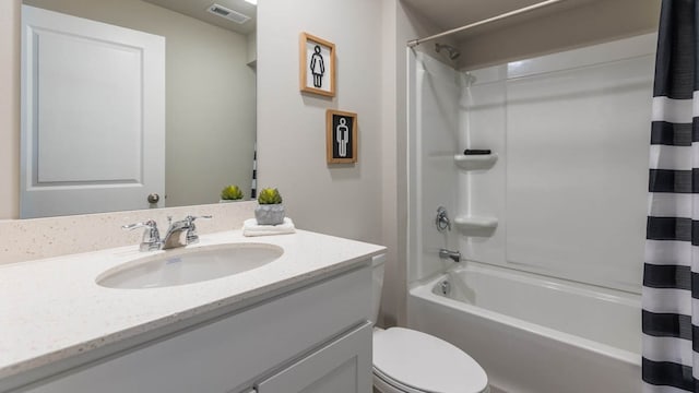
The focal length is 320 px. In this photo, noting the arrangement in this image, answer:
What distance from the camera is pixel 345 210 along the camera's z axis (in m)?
1.70

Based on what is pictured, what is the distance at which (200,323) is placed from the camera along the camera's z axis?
0.60m

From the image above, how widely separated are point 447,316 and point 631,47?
184 centimetres

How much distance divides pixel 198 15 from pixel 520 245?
228 centimetres

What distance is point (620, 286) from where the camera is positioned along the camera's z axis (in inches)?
74.4

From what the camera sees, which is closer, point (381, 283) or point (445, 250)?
point (381, 283)

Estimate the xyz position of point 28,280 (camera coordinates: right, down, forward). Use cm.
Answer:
(-70, 18, 70)

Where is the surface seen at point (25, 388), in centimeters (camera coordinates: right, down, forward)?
(-44, 26, 43)

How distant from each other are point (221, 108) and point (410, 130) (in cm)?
111

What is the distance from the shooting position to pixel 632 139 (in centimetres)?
184

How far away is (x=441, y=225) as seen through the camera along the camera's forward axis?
223 centimetres

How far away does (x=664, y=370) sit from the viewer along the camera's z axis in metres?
1.17

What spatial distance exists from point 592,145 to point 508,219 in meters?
0.68

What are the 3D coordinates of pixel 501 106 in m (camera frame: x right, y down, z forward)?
(1.09, -0.64, 2.29)

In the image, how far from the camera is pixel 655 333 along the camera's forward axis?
3.85 ft

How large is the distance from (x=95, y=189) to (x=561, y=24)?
2612 millimetres

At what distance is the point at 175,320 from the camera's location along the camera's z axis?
0.54m

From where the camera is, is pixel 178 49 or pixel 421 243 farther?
pixel 421 243

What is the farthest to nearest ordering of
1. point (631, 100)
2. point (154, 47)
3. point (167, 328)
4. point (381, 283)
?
point (631, 100) > point (381, 283) > point (154, 47) > point (167, 328)

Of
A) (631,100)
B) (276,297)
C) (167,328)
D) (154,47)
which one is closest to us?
(167,328)

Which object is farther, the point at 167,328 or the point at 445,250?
the point at 445,250

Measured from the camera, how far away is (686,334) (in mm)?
1140

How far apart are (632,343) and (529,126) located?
1392 millimetres
